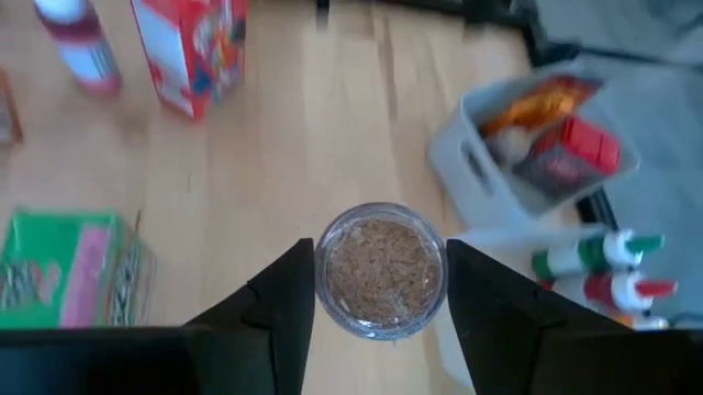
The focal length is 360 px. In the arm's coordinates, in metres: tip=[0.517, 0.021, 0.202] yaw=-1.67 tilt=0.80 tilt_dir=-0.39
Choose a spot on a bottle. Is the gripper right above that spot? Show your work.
Bottle: pixel (69, 20)
Going straight down, the gripper lands at: (384, 255)
Error right in the image ~ -0.176 m
Error up in the image ~ 0.178 m
Image right, in the arm's axes = (cos(yaw), sin(yaw)) = (cos(-1.67), sin(-1.67)) = (-0.099, -0.995)
Image up, in the arm's axes = (-sin(yaw), cos(yaw)) = (0.995, -0.099)
Move = error right * image right + error up * image up = -0.176 * (-0.099, -0.995) + 0.178 * (0.995, -0.099) = (0.195, 0.157) m
New position = tip + move = (0.517, 0.021) + (0.195, 0.157) = (0.712, 0.178) m
Distance to move = sqrt(0.195**2 + 0.157**2) = 0.250 m
Lined up (within 0.02 m)? 0.250 >= 0.02, so no
